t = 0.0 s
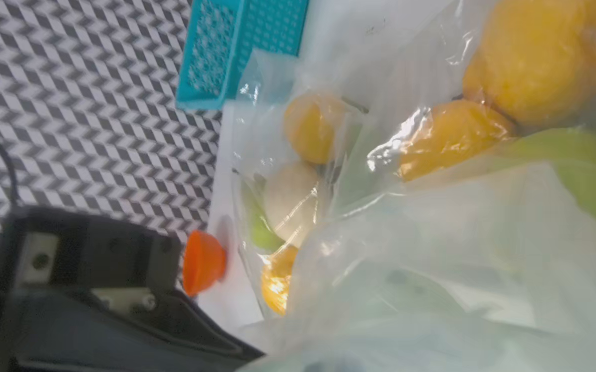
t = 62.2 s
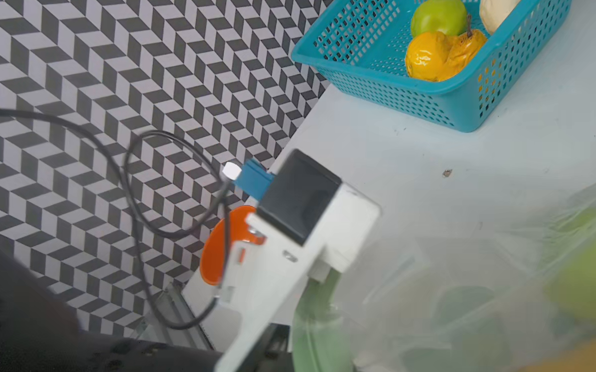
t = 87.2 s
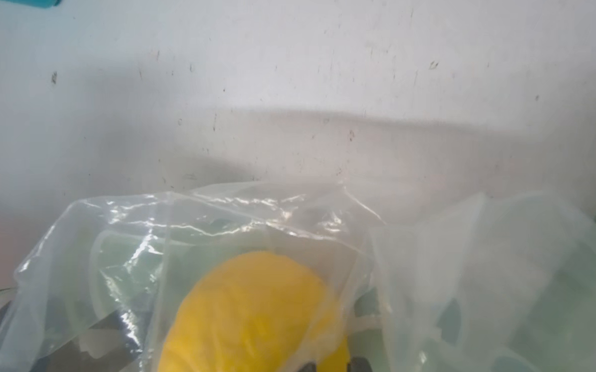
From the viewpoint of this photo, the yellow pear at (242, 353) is 10 cm away.
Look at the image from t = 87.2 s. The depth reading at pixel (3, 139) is 33 cm.
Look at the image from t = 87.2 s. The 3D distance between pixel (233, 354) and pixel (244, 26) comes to 14 cm.
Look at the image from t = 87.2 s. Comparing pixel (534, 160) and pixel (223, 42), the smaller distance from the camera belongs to pixel (534, 160).
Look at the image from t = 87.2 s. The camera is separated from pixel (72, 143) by 26 cm.
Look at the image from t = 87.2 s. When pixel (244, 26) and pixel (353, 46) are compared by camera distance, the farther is pixel (244, 26).
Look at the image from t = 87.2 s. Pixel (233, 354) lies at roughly 10 cm from the camera.
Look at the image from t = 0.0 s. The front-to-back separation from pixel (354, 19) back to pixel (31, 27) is 22 cm.
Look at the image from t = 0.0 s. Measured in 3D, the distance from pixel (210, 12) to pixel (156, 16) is 13 cm.
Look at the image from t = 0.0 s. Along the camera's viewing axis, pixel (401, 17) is 31 cm out.
